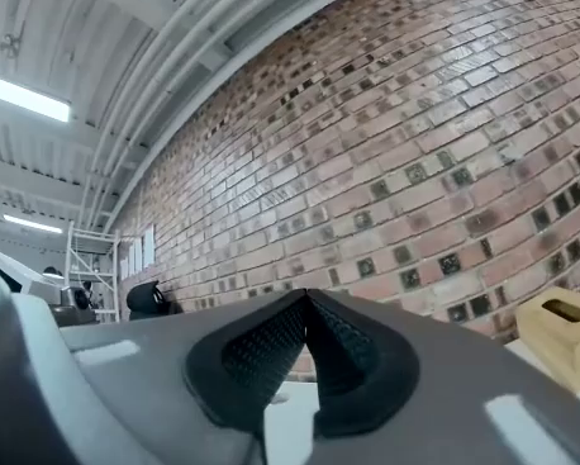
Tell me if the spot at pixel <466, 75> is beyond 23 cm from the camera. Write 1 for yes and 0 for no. 1
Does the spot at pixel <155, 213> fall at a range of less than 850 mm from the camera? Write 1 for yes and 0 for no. 0
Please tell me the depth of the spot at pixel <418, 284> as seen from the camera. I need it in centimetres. Maybe 38.7 cm.
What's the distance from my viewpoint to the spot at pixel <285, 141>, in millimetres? About 639 mm.
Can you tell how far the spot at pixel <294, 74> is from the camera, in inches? It's 25.8 in away.
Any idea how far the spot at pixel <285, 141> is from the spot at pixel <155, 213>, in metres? Straight line: 1.179 m.
